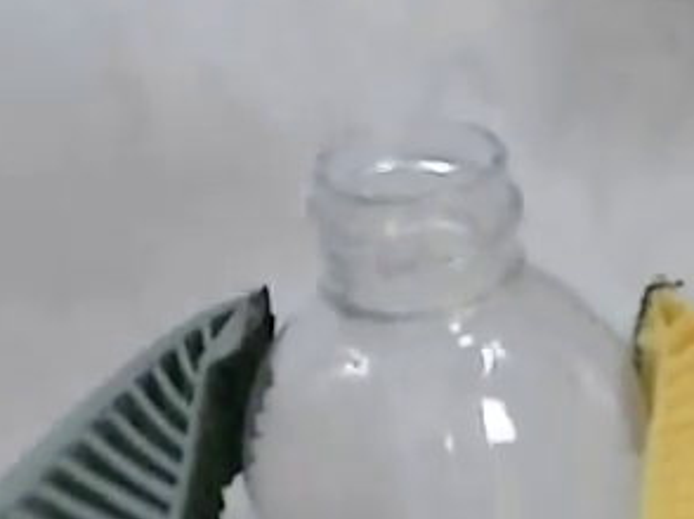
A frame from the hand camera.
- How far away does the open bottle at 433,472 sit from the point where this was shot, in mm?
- around 118 millimeters
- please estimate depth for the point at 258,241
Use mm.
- around 227 millimeters
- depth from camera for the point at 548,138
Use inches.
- around 8.4 inches
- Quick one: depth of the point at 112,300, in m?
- around 0.233 meters
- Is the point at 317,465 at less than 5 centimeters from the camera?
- no
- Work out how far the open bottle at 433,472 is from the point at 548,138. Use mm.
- around 112 millimeters
